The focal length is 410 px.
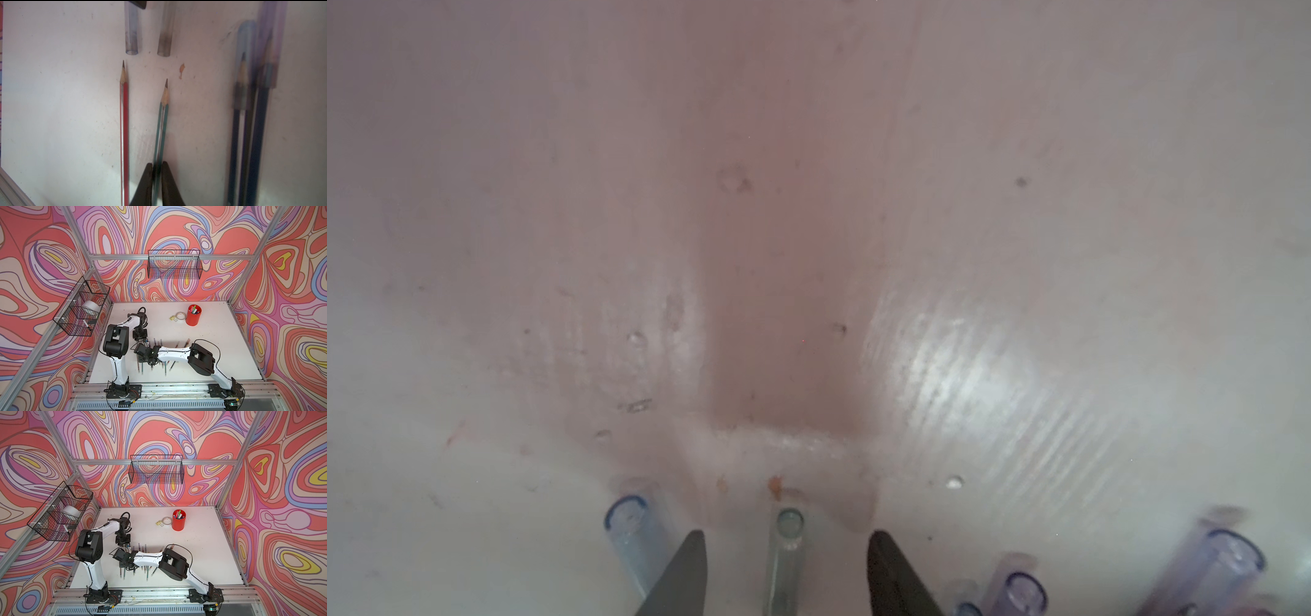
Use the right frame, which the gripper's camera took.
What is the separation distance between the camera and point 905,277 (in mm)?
70

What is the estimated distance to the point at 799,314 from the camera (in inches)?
2.84

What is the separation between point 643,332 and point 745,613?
0.307 feet

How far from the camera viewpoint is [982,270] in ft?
0.228

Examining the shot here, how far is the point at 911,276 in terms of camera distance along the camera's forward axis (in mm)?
69

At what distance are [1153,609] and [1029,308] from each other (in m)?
0.105

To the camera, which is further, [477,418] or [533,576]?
[533,576]

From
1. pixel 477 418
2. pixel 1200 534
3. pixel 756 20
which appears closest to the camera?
pixel 756 20

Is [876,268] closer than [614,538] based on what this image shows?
Yes

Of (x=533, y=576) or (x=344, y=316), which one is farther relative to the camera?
(x=533, y=576)

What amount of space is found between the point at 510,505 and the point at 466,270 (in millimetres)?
61

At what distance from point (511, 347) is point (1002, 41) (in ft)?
0.298

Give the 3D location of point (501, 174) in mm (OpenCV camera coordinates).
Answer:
(-48, -19, 59)

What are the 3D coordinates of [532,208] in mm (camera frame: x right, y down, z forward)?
(-45, -15, 61)

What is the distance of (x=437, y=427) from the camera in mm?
81

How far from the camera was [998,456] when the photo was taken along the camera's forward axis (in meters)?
0.089

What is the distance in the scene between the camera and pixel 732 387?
3.10 inches

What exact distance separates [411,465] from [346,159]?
2.65 inches

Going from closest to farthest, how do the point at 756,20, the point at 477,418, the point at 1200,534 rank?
the point at 756,20 < the point at 477,418 < the point at 1200,534

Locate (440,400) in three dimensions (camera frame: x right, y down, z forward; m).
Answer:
(-0.078, 0.018, 0.078)

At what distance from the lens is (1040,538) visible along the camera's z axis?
103 mm

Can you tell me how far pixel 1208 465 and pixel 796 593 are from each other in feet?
0.329

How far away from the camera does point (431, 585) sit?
0.359 feet
